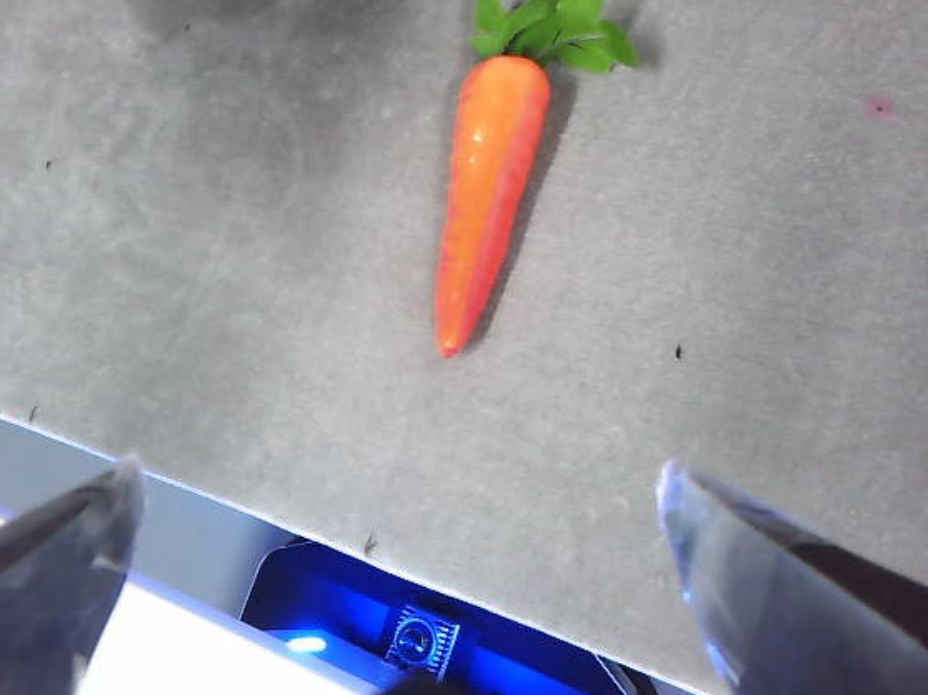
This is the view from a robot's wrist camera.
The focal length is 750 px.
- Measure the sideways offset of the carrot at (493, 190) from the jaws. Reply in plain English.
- It comes to 1.5in right.
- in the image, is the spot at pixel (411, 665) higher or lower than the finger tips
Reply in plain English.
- The spot at pixel (411, 665) is lower in the image.
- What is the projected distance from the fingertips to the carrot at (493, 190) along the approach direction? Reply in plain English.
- 8.8in from the fingertips.
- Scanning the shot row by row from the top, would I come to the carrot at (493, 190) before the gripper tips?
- Yes.
